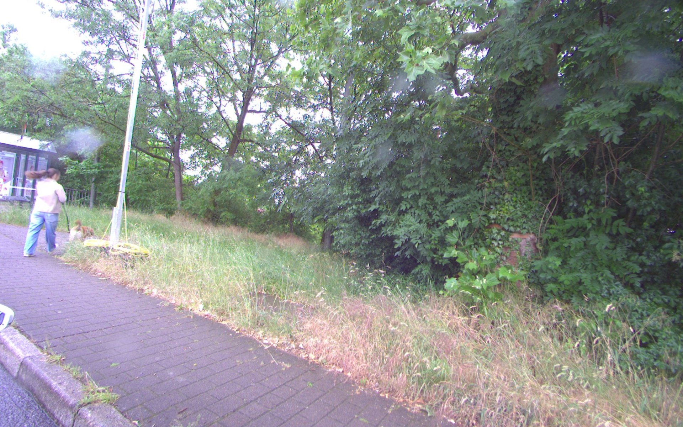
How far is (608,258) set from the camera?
140 inches

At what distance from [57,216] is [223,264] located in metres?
3.26

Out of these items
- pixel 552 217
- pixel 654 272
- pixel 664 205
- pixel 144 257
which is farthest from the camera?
pixel 144 257

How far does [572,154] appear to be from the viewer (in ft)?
10.2

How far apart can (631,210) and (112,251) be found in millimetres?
6920

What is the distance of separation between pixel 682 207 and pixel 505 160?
1664mm

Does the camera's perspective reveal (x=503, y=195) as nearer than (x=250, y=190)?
Yes

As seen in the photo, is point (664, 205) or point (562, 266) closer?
point (664, 205)

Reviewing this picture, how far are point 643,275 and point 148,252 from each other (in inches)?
255

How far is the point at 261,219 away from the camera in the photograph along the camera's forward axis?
607 inches

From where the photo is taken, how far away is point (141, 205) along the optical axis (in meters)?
16.1

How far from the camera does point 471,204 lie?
4.19 m

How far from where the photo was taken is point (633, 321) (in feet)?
10.7

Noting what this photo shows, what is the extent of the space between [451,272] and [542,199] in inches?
55.4

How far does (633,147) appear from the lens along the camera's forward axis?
3.96 meters

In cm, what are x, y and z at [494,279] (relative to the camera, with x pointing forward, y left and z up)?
(351, -151, -54)

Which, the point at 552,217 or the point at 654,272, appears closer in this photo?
the point at 654,272

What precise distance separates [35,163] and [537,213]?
20029mm

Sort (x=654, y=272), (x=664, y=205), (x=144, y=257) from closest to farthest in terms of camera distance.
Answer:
(x=664, y=205)
(x=654, y=272)
(x=144, y=257)

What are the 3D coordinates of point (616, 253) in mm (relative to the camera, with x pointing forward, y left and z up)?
(3573, -2782, -300)

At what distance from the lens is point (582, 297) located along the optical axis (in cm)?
366

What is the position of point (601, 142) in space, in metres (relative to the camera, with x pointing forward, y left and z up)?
(3.59, -2.64, 0.79)

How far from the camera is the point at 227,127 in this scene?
1748 centimetres
